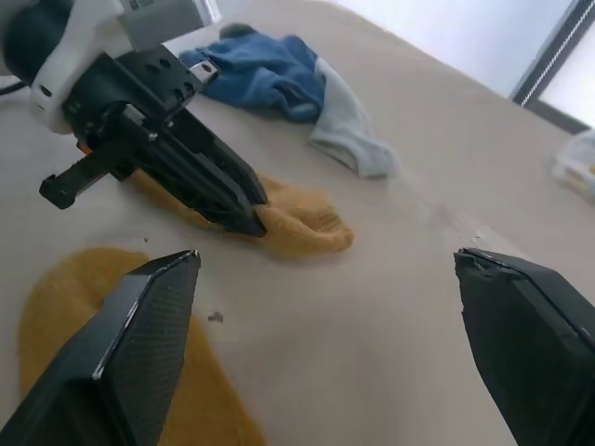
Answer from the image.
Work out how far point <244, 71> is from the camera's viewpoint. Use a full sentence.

From where the picture was taken, point <244, 71> is about 34.3 cm away.

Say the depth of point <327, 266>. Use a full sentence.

Point <327, 266> appears at a camera distance of 22.5 cm.

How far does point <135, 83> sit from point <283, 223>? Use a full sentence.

distance from point <283, 223> to point <135, 83> is roughly 10.2 cm

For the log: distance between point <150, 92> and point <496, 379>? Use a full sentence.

A string stretched from point <150, 92> to point <496, 379> would measure 17.3 cm.

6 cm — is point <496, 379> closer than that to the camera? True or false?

false

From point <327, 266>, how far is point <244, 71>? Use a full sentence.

Point <327, 266> and point <244, 71> sit about 21.7 cm from each other.

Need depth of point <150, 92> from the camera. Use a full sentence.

Point <150, 92> sits 17.1 cm from the camera.

